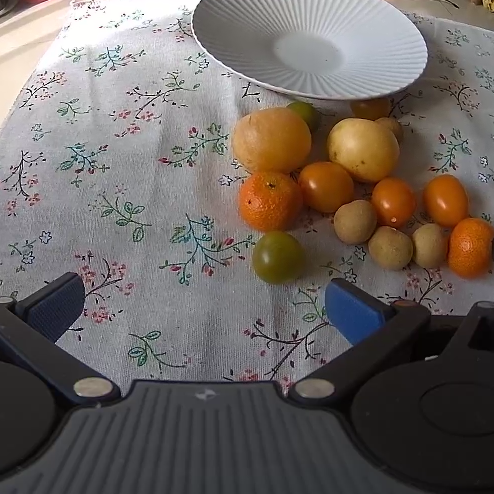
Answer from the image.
1. Which side of the small green fruit seen at <277, 257> is the inner side, facing the yellow potato-shaped fruit seen at <363, 148>, in the image, right or left?
[1] left
[2] right
2
2. If the photo were rotated 90 degrees clockwise, which would be further right: the small green fruit seen at <277, 257> or the yellow potato-shaped fruit seen at <363, 148>?
[1] the small green fruit
[2] the yellow potato-shaped fruit
2
3. Pulling the yellow potato-shaped fruit seen at <363, 148> toward the side edge of the photo it's farthest from: right or left?
[1] right
[2] left
2
4. With a gradient filter shading the lower part of the frame, which of the yellow potato-shaped fruit seen at <363, 148> or the small green fruit seen at <277, 257> receives heavier shading?
[1] the yellow potato-shaped fruit
[2] the small green fruit
2
